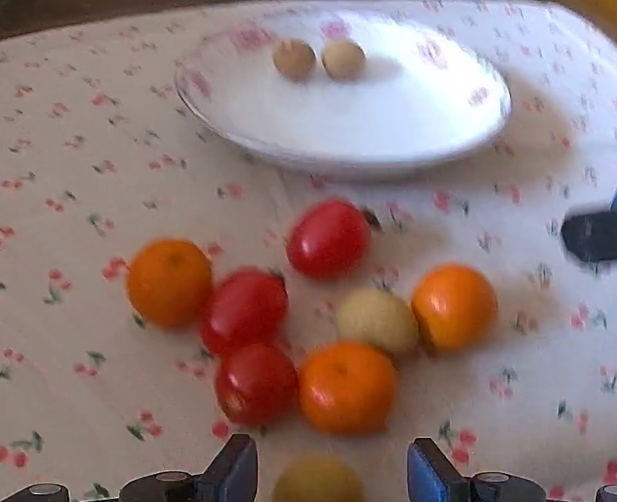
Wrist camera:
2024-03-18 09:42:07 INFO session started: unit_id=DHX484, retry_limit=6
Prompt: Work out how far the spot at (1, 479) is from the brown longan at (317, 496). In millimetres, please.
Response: 110 mm

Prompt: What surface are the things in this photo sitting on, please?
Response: A table with a cherry-print cloth

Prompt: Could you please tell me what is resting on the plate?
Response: Two small round tan fruits

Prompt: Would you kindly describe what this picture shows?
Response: A gripper reaches toward a loose group of small orange, red and tan fruits on a patterned cloth, with a white floral plate holding two tan fruits behind them.

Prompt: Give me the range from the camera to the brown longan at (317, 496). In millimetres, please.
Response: 165 mm

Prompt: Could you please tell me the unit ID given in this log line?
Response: DHX484

